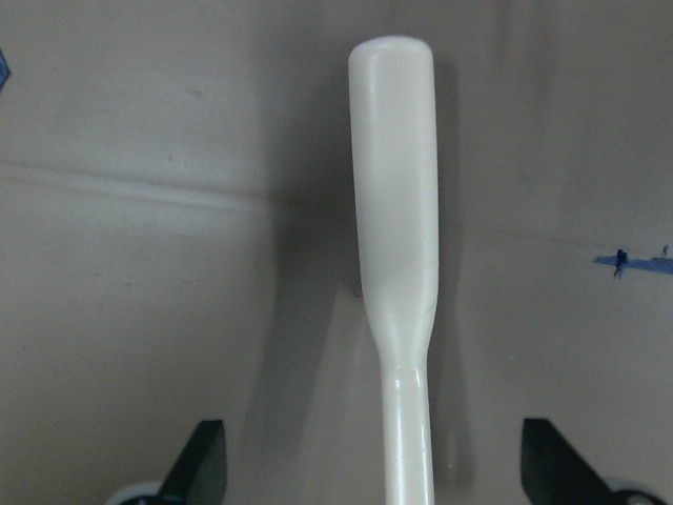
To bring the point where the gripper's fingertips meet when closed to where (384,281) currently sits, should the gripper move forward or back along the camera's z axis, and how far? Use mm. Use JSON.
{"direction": "forward", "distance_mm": 75}

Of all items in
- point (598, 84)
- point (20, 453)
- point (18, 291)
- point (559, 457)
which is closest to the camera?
point (559, 457)

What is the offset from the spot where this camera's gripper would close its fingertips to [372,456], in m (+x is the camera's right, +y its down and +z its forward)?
(0.009, 0.072, 0.154)

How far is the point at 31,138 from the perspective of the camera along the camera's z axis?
11.05 inches

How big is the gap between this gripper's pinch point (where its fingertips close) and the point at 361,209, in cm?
10.7

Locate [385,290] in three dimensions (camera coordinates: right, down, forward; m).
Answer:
(0.022, 0.017, 0.236)

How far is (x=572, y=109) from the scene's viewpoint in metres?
0.269

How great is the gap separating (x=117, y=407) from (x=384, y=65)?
10.35 inches

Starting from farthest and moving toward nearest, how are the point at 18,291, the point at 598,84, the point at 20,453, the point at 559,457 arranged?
the point at 20,453
the point at 18,291
the point at 598,84
the point at 559,457

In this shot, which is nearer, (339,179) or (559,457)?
(559,457)

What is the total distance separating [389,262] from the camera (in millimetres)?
233

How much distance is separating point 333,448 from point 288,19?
25.9 centimetres

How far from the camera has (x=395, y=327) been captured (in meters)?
0.238

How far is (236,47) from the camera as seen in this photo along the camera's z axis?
0.880 feet

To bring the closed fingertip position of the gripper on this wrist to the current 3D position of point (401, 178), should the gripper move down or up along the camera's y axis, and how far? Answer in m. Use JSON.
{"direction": "up", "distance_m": 0.093}

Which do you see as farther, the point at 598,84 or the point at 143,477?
the point at 143,477

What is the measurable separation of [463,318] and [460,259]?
37 millimetres

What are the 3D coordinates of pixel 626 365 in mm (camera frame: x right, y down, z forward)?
(176, 68, 298)

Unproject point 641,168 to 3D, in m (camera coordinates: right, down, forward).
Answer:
(0.171, -0.048, 0.274)

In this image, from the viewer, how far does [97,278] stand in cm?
29.6

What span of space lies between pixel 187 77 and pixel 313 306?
0.150 meters

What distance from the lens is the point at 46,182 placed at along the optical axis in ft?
0.937

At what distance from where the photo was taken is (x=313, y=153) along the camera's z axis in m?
0.278

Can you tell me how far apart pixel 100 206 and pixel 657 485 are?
15.39 inches

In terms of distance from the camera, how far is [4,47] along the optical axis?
27.1 centimetres

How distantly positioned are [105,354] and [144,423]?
2.04 inches
